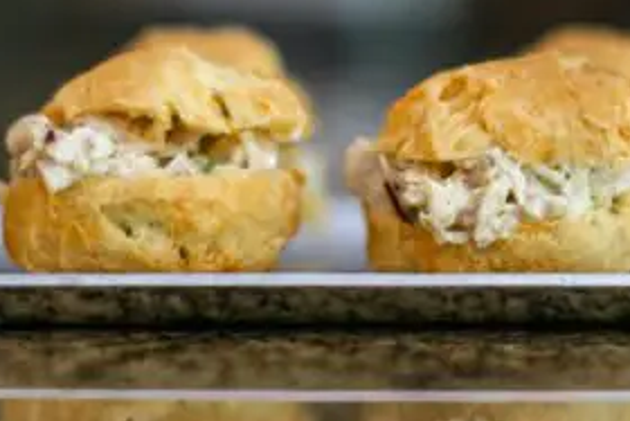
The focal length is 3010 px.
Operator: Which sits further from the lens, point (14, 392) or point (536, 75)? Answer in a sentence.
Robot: Of the two, point (536, 75) and point (14, 392), the farther is point (536, 75).
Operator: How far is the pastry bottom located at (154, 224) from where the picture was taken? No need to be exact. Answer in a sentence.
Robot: The pastry bottom located at (154, 224) appears at a camera distance of 551 mm.
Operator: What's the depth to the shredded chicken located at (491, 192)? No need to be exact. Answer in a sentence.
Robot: The shredded chicken located at (491, 192) is at a depth of 537 mm.
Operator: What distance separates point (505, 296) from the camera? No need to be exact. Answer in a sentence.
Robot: The distance from the camera to point (505, 296) comes out to 527 mm.
